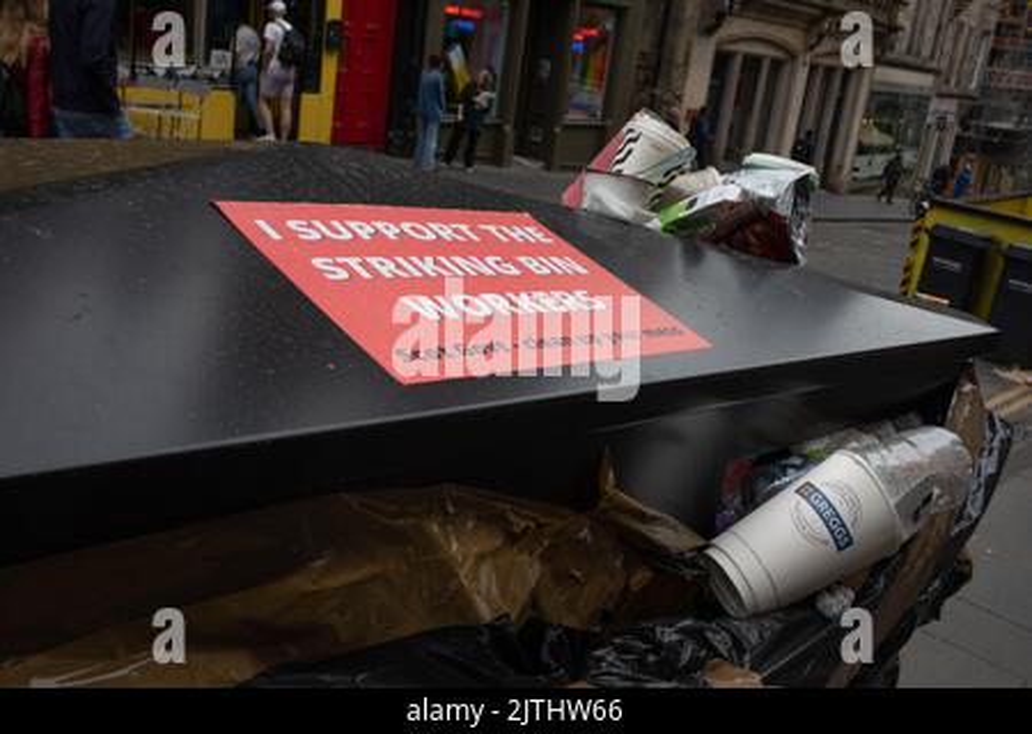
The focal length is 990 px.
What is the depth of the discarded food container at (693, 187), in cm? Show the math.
Edge pixels: (657, 201), (723, 176)
True size ≈ 19.3 cm
Apparent size = sqrt((723 - 657)^2 + (201 - 176)^2) = 71 px
Depth = focal length * true size / apparent size = 990 * 19.3 / 71 = 269.1 cm
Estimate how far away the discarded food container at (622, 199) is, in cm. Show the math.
Edge pixels: (580, 194), (655, 213)
True size ≈ 20.7 cm
Apparent size = sqrt((655 - 580)^2 + (213 - 194)^2) = 77 px
Depth = focal length * true size / apparent size = 990 * 20.7 / 77 = 266.1 cm
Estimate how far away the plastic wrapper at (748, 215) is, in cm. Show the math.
Edge pixels: (660, 211), (807, 251)
True size ≈ 38.4 cm
Apparent size = sqrt((807 - 660)^2 + (251 - 211)^2) = 152 px
Depth = focal length * true size / apparent size = 990 * 38.4 / 152 = 250.1 cm
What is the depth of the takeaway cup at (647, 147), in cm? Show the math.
Edge pixels: (618, 133), (694, 155)
True size ≈ 21.2 cm
Apparent size = sqrt((694 - 618)^2 + (155 - 133)^2) = 79 px
Depth = focal length * true size / apparent size = 990 * 21.2 / 79 = 265.7 cm
